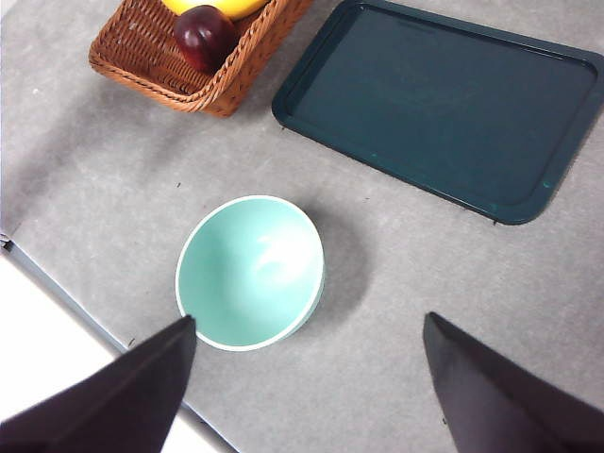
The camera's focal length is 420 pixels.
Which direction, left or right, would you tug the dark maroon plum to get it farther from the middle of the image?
left

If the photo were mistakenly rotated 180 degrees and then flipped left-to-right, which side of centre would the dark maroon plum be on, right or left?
left

